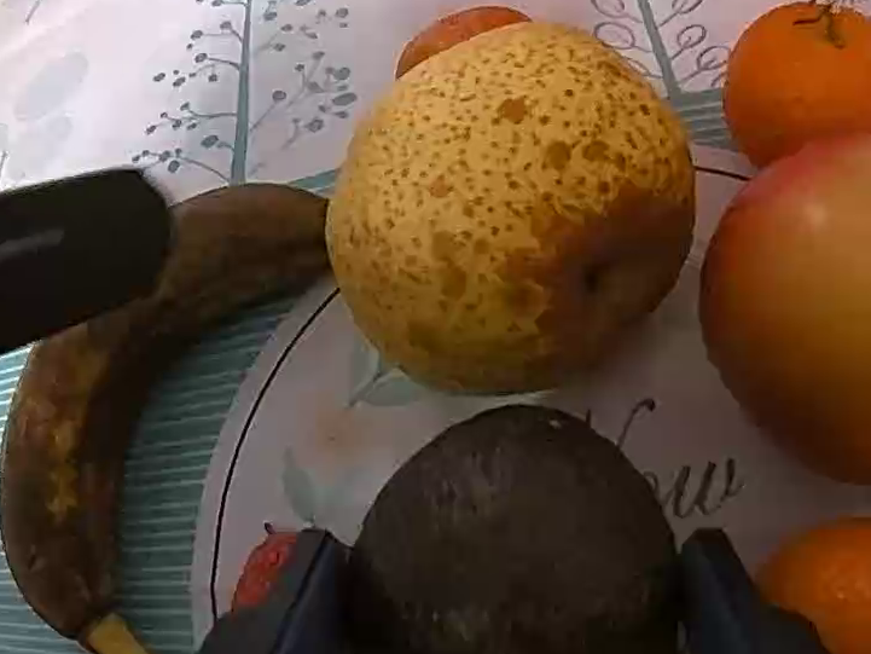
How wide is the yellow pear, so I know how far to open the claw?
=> 0.067 meters.
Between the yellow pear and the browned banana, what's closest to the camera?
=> The yellow pear.
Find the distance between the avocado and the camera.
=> 0.103 meters.
